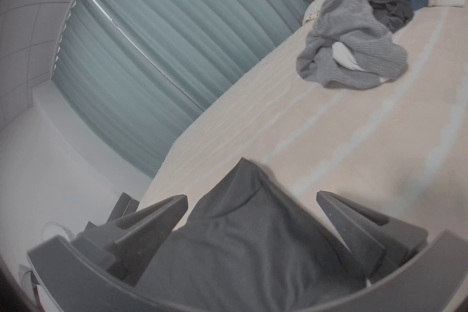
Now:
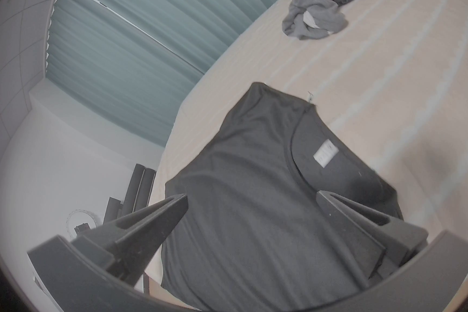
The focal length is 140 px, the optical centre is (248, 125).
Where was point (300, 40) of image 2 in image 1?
[327, 88]
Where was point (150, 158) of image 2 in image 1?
[136, 188]
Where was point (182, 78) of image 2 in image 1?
[180, 113]
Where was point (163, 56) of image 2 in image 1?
[164, 86]
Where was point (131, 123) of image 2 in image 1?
[124, 148]
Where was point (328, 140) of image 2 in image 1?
out of view
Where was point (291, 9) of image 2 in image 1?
[310, 41]
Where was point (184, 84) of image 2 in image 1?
[183, 119]
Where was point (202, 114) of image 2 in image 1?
[182, 170]
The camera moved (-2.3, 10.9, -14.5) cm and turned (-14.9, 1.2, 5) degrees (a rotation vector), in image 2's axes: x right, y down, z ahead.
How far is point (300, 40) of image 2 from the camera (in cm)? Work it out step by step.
Same point in image 1: (327, 88)
Lens distortion: too large to triangulate
Depth ≈ 34.1 cm
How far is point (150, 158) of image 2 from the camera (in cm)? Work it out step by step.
Same point in image 1: (136, 188)
Lens distortion: too large to triangulate
Depth ≈ 204.8 cm
